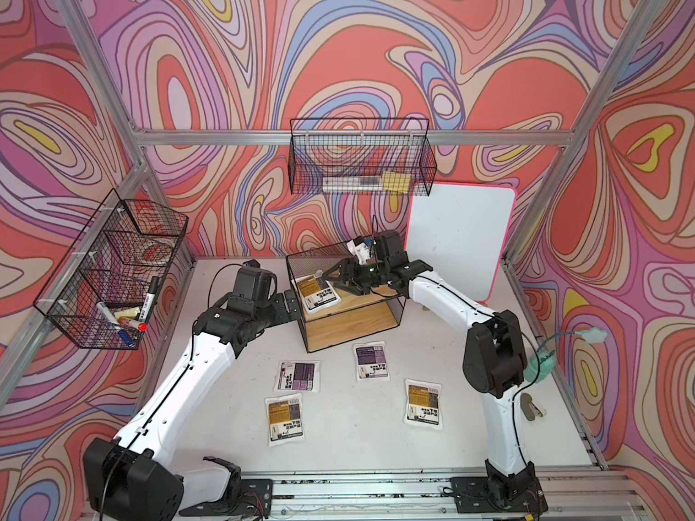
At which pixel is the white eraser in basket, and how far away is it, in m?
(360, 182), 0.844 m
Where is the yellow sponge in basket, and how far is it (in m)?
(403, 181), 0.926 m
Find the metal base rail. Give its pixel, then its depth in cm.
(312, 509), 74.0 cm
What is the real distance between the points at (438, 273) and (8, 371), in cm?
97.7
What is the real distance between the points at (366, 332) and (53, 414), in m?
0.76
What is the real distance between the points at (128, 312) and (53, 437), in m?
0.27
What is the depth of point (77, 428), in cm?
73.0
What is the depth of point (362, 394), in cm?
91.1
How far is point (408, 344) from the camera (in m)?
1.00
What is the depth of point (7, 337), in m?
0.58
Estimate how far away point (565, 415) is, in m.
0.87
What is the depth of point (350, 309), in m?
0.89
